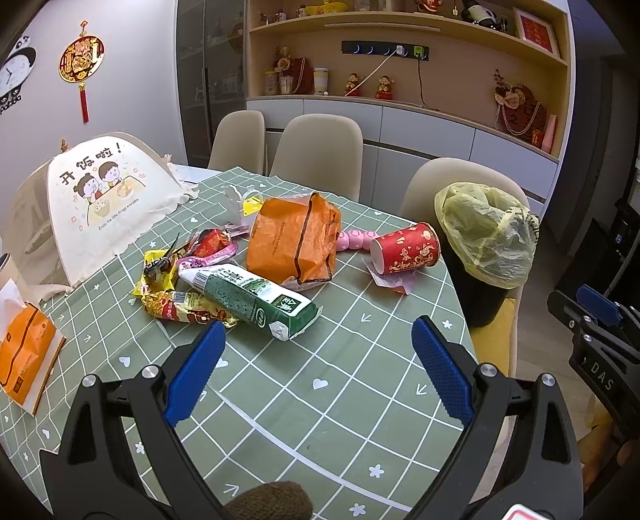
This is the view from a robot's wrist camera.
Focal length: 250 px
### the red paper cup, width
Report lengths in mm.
56

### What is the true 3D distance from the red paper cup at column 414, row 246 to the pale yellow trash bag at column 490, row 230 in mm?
175

